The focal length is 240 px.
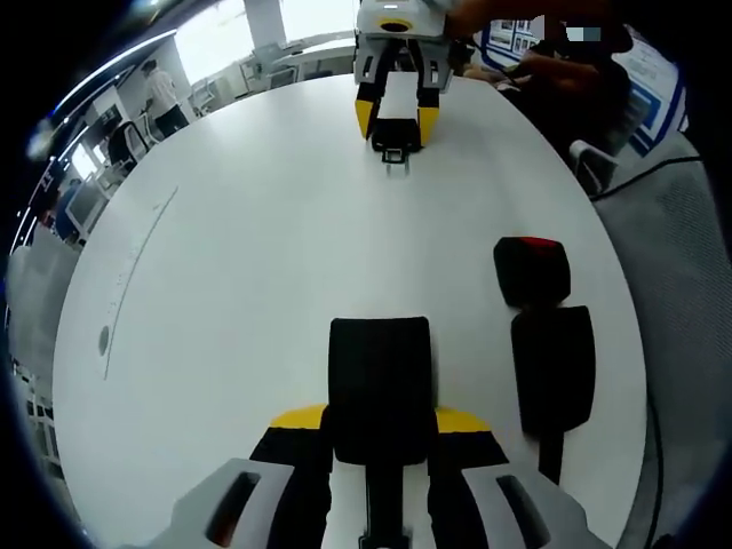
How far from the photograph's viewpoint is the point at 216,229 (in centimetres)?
19.1

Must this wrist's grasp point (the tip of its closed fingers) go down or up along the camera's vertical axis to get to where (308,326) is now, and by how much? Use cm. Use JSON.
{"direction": "up", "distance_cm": 3.5}

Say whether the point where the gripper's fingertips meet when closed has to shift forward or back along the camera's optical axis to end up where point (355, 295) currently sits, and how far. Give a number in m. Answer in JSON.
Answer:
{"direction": "forward", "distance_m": 0.039}

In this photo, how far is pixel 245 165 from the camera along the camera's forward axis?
23.4 cm

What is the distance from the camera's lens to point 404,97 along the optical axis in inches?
11.54

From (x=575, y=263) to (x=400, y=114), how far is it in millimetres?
275

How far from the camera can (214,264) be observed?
0.568 ft

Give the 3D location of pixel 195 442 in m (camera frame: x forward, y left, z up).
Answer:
(0.113, 0.132, -0.111)

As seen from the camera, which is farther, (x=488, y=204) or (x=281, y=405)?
(x=488, y=204)

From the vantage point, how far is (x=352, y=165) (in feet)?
0.698

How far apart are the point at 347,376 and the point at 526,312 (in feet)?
0.342

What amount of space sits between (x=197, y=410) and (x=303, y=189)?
0.205 m

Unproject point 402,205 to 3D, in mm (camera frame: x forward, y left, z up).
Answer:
(186, -21, 68)

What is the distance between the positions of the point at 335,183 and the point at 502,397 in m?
0.212

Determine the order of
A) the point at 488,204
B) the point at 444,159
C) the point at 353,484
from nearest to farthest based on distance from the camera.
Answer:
the point at 353,484 → the point at 488,204 → the point at 444,159

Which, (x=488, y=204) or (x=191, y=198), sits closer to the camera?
(x=488, y=204)

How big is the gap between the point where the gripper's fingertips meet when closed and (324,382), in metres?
0.038

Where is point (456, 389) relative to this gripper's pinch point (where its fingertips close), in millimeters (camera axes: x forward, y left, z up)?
(11, -43, 1)

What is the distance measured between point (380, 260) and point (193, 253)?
0.585ft

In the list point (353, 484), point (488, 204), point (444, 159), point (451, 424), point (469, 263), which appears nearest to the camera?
point (451, 424)

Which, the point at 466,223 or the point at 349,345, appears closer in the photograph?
the point at 349,345

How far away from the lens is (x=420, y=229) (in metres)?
0.175

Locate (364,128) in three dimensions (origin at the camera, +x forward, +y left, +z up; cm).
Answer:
(21.9, 1.3, 17.3)

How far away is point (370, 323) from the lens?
11.0 cm

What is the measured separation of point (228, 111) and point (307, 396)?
607mm

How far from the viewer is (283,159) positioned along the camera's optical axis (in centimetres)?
22.8

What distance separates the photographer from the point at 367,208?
0.186m
